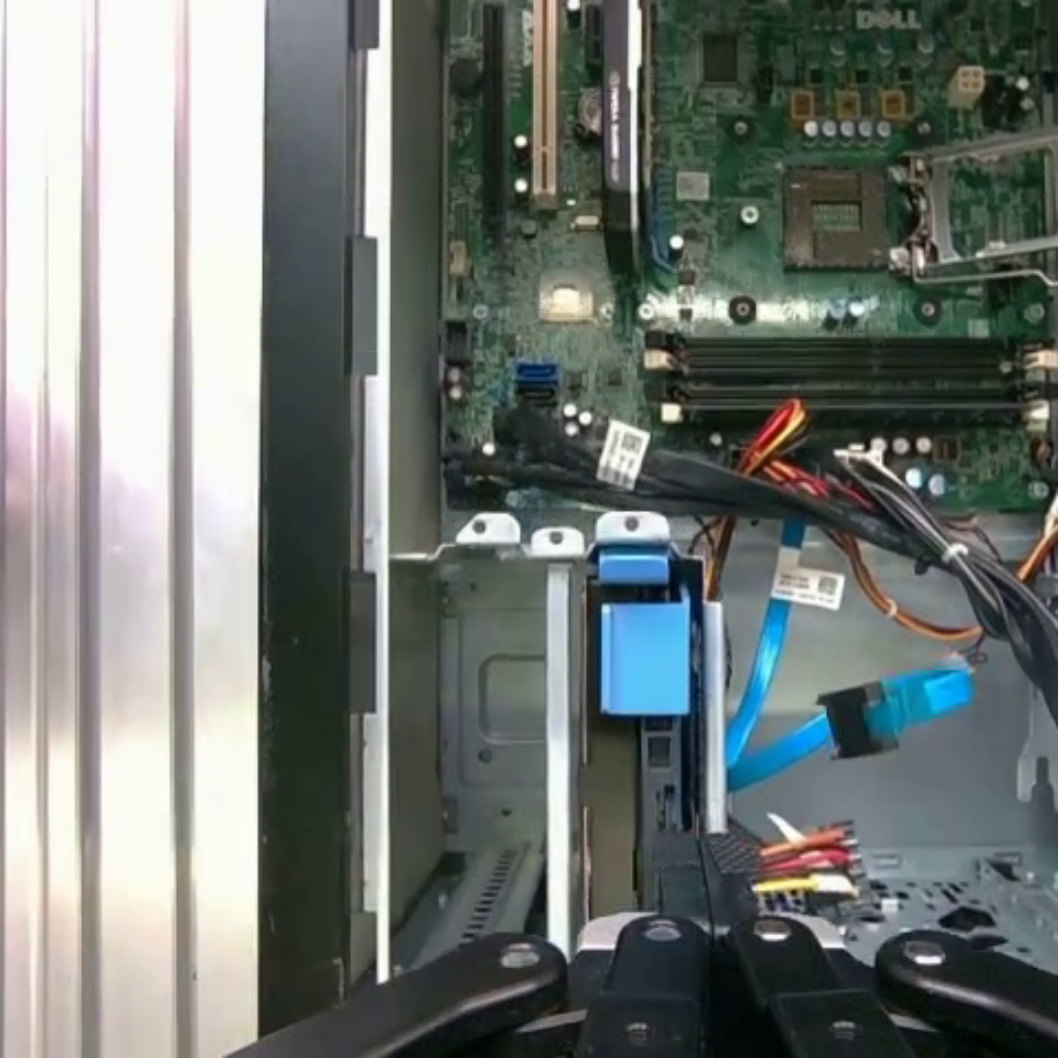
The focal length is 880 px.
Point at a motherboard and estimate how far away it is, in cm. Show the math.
Position in the image: (730, 208)
Edges: (449, 249), (1055, 256)
Span in the image = sqrt((1055 - 449)**2 + (256 - 249)**2) = 606 px
Physical span ~ 23.7 cm
Depth = focal length * physical span / span in the image = 880 * 23.7 / 606 = 34.4 cm
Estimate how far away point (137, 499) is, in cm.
36.8
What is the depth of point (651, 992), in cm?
9.7
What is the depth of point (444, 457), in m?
0.33
